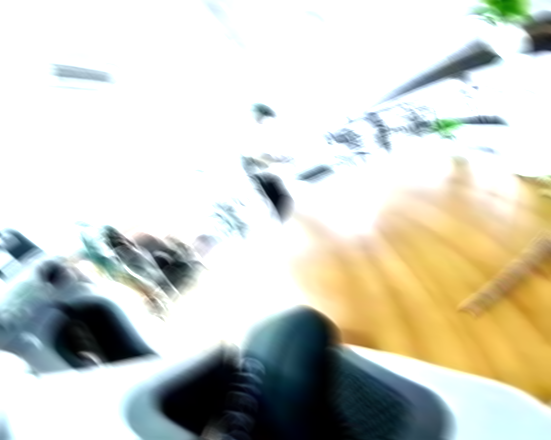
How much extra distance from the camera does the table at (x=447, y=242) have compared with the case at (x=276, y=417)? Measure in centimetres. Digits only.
10.3

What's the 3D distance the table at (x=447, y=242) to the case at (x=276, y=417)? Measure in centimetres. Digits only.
21.9

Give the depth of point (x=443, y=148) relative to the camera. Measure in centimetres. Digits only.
37.2

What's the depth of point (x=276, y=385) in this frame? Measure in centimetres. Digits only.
6.9

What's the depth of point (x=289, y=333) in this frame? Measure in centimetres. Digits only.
9.2

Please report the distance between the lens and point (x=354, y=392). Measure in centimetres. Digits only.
5.8

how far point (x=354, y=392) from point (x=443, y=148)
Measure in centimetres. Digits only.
55.1

